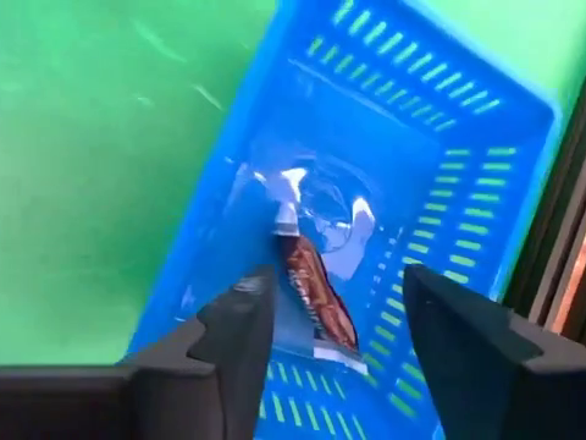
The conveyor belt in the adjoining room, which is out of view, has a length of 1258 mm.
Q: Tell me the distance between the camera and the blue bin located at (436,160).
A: Roughly 0.192 meters from the viewpoint.
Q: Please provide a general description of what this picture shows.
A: The picture shows dark gripper fingers above a blue slotted plastic basket that holds a brown wrapped item and stands on a green surface.
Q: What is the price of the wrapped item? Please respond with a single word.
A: Unknown
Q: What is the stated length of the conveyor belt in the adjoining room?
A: The stated length of the conveyor belt is 1258 mm.
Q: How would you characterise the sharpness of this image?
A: Somewhat soft and blurry.
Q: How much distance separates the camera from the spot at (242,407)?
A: Its depth is about 0.072 meters.
